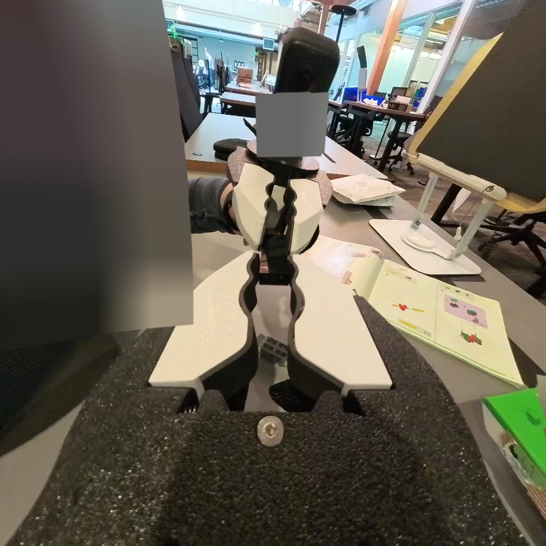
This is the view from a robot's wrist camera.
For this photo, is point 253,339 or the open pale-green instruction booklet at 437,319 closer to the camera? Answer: The closer one is point 253,339.
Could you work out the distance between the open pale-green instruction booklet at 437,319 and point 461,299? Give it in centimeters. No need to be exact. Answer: Somewhere around 9 centimeters.
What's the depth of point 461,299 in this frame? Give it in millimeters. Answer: 404 millimeters, roughly.
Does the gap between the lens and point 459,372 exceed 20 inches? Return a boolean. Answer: False
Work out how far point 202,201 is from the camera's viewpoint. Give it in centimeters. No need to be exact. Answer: Maybe 28 centimeters.
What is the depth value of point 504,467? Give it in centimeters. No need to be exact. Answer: It's 22 centimeters away.
